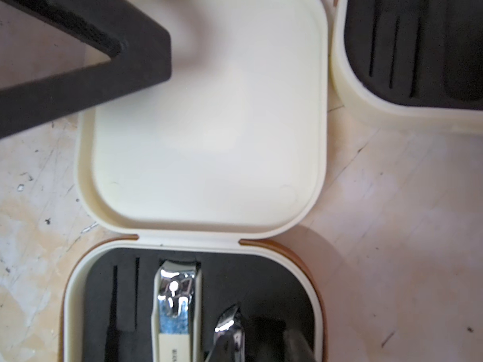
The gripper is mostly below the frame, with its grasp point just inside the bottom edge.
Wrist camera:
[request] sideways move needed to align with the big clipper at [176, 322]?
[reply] Left 3.2 cm
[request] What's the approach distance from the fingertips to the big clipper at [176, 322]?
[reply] 1.5 cm
